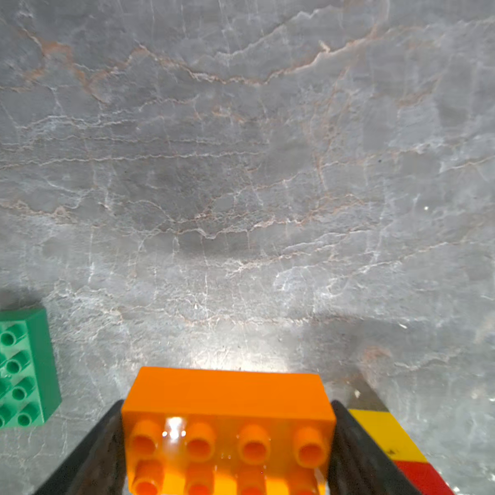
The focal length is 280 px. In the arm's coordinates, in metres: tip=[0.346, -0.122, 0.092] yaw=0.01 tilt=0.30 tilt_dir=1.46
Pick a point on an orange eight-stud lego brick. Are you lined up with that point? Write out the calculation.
Orange eight-stud lego brick: pixel (232, 435)
Going straight down, the gripper lands at: (228, 410)
Offset right in the image ≈ 0.001 m
Offset up in the image ≈ 0.002 m
Image right, in the arm's axes = (cos(yaw), sin(yaw)) = (cos(0.01), sin(0.01)) = (1.000, 0.010)
Image up, in the arm's axes = (-sin(yaw), cos(yaw)) = (-0.010, 1.000)
Move = offset right × image right + offset up × image up = 0.001 × (1.000, 0.010) + 0.002 × (-0.010, 1.000) = (0.001, 0.002) m
Target = tip + move = (0.346, -0.122) + (0.001, 0.002) = (0.347, -0.120) m
Distance to move = √(0.001² + 0.002²) = 0.002 m
Lined up (within 0.02 m)? 0.002 < 0.02, so yes
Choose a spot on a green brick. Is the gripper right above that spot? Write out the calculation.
Green brick: pixel (10, 340)
Going straight down, the gripper lands at: (228, 410)
Offset right in the image ≈ -0.122 m
Offset up in the image ≈ -0.008 m, ignoring height (the point only appears above the landing spot because of the viewpoint)
Image right, in the arm's axes = (cos(yaw), sin(yaw)) = (cos(0.01), sin(0.01)) = (1.000, 0.010)
Image up, in the arm's axes = (-sin(yaw), cos(yaw)) = (-0.010, 1.000)
Move = offset right × image right + offset up × image up = -0.122 × (1.000, 0.010) + (-0.008) × (-0.010, 1.000) = (-0.122, -0.009) m
Target = tip + move = (0.346, -0.122) + (-0.122, -0.009) = (0.224, -0.131) m
Distance to move = √((-0.122)² + (-0.009)²) = 0.122 m
Lined up (within 0.02 m)? 0.122 ≥ 0.02, so no
